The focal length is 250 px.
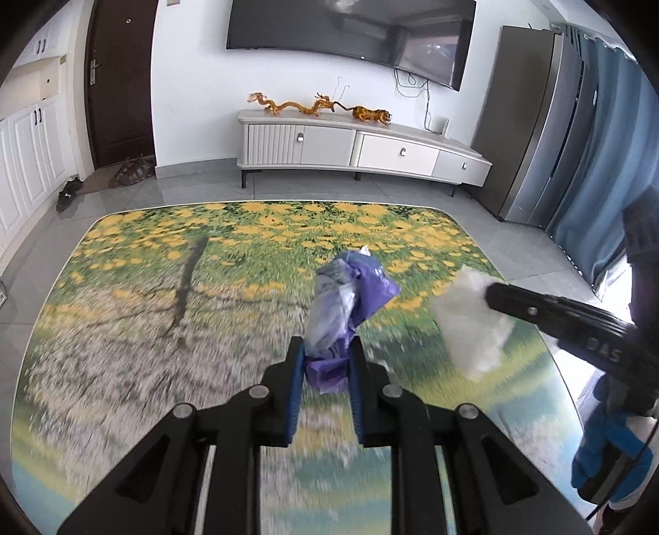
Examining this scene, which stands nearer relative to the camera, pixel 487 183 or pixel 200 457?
pixel 200 457

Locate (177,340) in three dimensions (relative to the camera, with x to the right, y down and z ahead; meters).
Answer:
(-0.119, 0.050, 0.173)

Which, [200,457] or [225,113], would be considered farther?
[225,113]

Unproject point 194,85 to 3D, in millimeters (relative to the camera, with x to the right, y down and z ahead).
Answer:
(-761, -1110, 996)

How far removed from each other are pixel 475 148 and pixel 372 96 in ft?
3.45

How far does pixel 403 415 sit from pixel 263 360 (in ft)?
0.44

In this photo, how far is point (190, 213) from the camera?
0.30 meters

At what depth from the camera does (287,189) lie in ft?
4.39

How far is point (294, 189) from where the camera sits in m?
1.35

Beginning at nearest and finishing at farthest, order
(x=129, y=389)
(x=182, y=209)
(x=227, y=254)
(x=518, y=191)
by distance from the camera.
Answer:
(x=129, y=389) → (x=227, y=254) → (x=182, y=209) → (x=518, y=191)

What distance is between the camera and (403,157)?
139.3cm

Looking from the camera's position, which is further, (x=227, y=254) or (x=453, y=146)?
(x=453, y=146)

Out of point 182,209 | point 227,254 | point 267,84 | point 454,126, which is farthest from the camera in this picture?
point 454,126

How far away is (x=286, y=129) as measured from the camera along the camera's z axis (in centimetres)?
112.2

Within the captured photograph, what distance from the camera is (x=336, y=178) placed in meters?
1.54

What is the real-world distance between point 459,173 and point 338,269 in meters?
1.90

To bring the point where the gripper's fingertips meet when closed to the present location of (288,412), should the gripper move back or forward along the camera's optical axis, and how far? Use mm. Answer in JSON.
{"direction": "back", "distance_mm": 60}

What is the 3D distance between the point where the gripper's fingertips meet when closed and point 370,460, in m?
0.09

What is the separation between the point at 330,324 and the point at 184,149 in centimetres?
169.2

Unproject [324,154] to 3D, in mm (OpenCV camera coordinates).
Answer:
(-10, -679, 1281)

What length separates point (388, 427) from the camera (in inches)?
2.51

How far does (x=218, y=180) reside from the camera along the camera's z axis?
1.35 m

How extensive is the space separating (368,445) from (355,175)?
5.536ft

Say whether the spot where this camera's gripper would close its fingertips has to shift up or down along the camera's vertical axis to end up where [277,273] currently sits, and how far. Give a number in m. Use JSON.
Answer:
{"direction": "up", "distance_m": 0.039}

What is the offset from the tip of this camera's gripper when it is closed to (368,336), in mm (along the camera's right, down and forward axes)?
(35, 14, 74)

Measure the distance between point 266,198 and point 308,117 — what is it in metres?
0.51

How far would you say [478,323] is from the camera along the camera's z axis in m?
0.15
